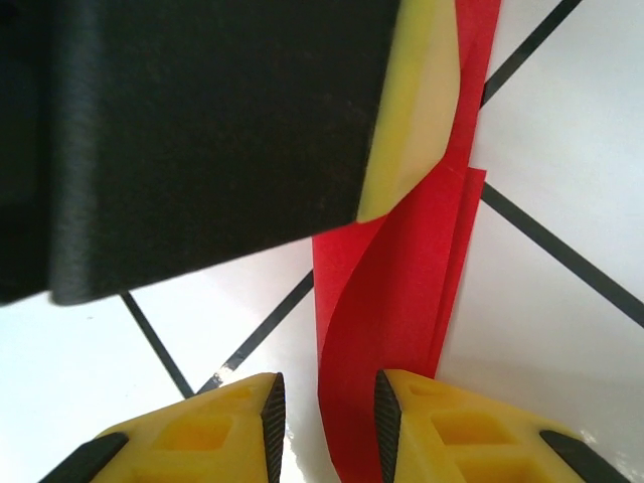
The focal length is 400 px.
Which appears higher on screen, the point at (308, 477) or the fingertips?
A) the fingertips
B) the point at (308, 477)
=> A)
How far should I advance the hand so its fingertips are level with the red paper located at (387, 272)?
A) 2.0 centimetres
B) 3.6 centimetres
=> A)
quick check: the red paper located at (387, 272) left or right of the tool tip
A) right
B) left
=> A)
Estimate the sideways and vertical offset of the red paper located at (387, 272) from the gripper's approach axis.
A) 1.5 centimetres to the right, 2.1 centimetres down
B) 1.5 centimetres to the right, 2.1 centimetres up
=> B)
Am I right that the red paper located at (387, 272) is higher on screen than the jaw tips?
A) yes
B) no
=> A)
